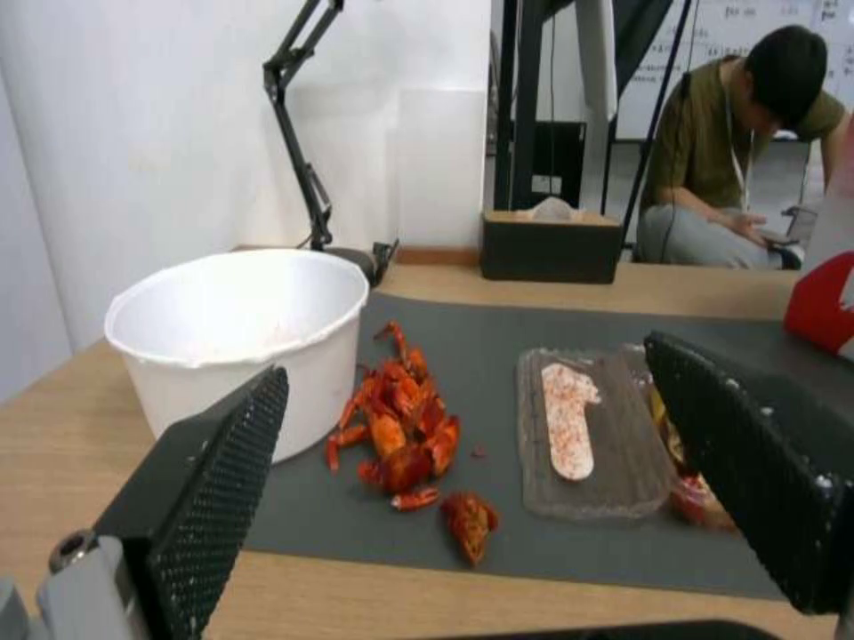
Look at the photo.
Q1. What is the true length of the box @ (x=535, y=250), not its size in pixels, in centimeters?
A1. 23.0cm

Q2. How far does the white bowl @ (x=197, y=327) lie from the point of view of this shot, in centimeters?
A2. 46.5cm

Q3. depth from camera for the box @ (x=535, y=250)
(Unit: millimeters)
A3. 726mm

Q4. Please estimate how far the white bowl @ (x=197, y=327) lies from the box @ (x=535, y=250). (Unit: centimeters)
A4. 51.2cm

